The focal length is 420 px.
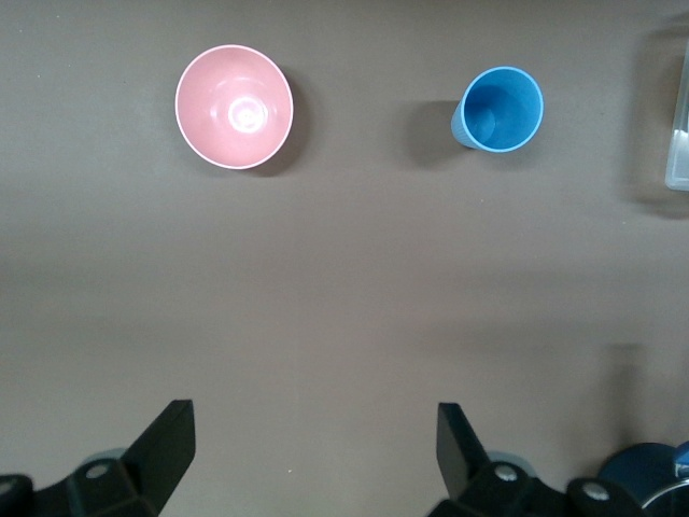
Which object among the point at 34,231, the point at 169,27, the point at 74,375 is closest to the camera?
the point at 169,27

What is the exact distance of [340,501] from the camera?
0.624 meters

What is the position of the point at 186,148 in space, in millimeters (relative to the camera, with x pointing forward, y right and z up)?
(533, -206, 144)

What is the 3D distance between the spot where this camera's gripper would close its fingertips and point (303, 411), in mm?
465

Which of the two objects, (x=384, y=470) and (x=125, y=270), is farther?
(x=384, y=470)

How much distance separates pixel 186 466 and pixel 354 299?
43.0 centimetres

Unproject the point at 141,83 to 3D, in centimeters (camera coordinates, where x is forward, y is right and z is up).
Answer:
(52.0, -25.9, 22.2)

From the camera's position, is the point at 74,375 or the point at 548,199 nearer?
the point at 548,199

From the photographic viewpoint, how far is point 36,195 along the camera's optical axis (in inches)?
21.58

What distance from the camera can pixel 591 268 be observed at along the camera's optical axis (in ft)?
1.806

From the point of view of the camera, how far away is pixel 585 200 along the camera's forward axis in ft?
1.755

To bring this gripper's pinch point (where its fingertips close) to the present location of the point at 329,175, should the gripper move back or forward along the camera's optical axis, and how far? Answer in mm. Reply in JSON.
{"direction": "forward", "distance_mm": 372}

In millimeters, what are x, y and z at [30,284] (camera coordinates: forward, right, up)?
(570, -438, -34)

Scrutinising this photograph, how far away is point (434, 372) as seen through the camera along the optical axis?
582mm

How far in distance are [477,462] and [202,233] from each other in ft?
1.651

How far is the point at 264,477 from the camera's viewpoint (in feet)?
2.031

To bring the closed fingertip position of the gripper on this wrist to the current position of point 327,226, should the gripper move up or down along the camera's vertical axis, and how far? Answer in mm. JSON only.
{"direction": "up", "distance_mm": 104}

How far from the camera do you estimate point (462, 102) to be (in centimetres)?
41.6

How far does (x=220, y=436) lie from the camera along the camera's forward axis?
60.8 centimetres

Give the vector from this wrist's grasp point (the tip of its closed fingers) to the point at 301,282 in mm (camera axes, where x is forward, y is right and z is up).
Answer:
(398, -50, 29)

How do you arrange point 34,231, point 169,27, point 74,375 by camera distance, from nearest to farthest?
point 169,27 → point 34,231 → point 74,375

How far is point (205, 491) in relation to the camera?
0.625 metres

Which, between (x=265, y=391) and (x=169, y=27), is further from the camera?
(x=265, y=391)

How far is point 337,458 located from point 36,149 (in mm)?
590

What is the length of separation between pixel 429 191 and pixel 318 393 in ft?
1.048

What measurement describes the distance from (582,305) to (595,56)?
0.315m

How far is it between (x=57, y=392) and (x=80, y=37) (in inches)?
19.12
